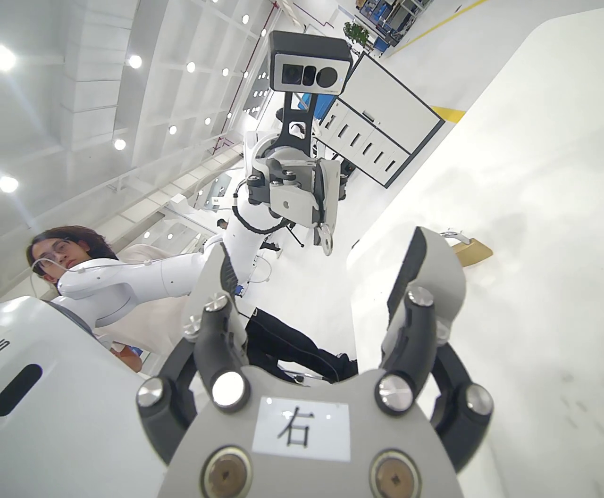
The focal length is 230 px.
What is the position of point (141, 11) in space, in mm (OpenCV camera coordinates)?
(-2016, -2759, 2480)

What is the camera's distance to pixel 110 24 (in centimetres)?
222.4

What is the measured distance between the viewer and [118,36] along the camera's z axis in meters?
2.390

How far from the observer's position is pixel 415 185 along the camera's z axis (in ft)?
1.464

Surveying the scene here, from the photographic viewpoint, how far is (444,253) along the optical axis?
89mm

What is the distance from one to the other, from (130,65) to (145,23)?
551mm

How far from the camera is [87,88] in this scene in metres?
2.434

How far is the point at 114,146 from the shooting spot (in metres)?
3.272

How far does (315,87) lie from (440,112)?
7.580 ft

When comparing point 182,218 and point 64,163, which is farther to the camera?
point 182,218

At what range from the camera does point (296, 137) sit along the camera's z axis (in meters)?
0.252

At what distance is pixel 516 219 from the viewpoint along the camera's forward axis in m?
0.227

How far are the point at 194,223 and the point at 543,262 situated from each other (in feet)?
16.345

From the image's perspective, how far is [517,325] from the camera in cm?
18.5

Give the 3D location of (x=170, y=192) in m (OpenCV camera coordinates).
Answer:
(-2.873, -0.941, 4.752)

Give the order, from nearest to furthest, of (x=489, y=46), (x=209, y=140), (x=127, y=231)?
(x=489, y=46) < (x=127, y=231) < (x=209, y=140)

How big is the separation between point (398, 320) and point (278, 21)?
687.0cm

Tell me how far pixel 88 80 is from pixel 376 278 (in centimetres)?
383.6

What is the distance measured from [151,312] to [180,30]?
4251 mm

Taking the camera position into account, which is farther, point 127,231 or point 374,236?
point 127,231

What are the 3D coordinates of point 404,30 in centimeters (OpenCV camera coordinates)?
(196.6, -402.6, 420.0)

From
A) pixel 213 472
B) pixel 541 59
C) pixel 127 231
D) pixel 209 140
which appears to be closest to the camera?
pixel 213 472

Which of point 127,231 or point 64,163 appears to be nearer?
point 64,163
